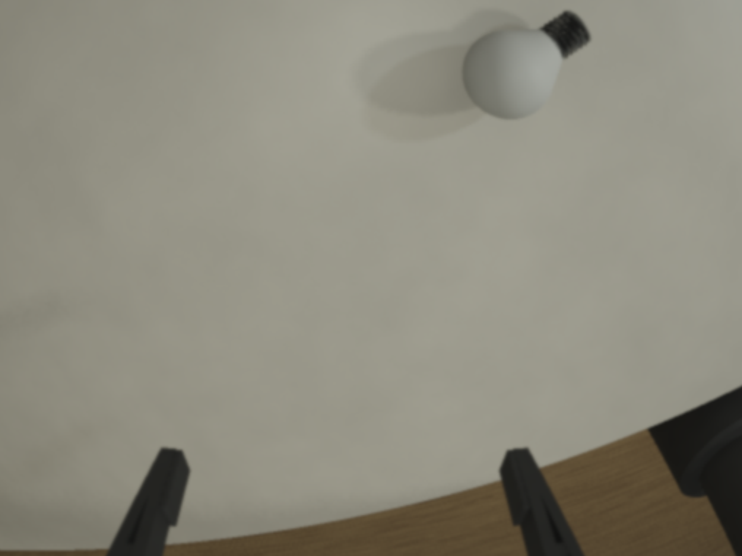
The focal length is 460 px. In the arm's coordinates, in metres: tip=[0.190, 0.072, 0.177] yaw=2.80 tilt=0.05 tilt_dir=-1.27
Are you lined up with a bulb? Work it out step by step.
Bulb: at (520, 66)
Spot straight below the gripper: (352, 245)
Error right in the image ≈ 0.050 m
Error up in the image ≈ 0.075 m
Image right, in the arm's axes = (cos(yaw), sin(yaw)) = (cos(2.80), sin(2.80)) = (-0.942, 0.335)
Image up, in the arm's axes = (-sin(yaw), cos(yaw)) = (-0.335, -0.942)
Move = error right × image right + error up × image up = 0.050 × (-0.942, 0.335) + 0.075 × (-0.335, -0.942) = (-0.072, -0.054) m
New position = tip + move = (0.190, 0.072) + (-0.072, -0.054) = (0.118, 0.018) m
Length of the move = √((-0.072)² + (-0.054)²) = 0.090 m
Lined up (within 0.02 m)? 0.090 ≥ 0.02, so no
